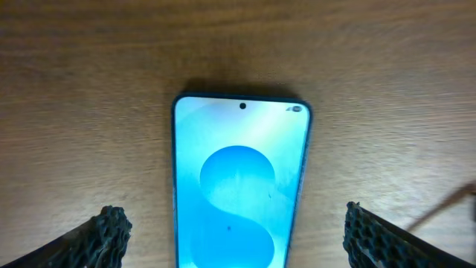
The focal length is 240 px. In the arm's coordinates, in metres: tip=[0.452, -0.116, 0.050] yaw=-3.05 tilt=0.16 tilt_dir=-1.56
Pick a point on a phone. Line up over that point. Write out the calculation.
Phone: pixel (240, 140)
Where the gripper would land: (235, 171)
Error right in the picture ~ 0.003 m
Error up in the picture ~ 0.019 m
Picture right, in the arm's axes = (cos(yaw), sin(yaw)) = (cos(-3.05), sin(-3.05)) = (-0.996, -0.091)
Picture up, in the arm's axes = (-sin(yaw), cos(yaw)) = (0.091, -0.996)
Move = error right * picture right + error up * picture up = 0.003 * (-0.996, -0.091) + 0.019 * (0.091, -0.996) = (-0.001, -0.019) m
New position = tip + move = (0.452, -0.116) + (-0.001, -0.019) = (0.451, -0.135) m
Length of the move = sqrt((-0.001)**2 + (-0.019)**2) = 0.019 m
Lined up before the move (within 0.02 m)? 0.019 < 0.02, so yes
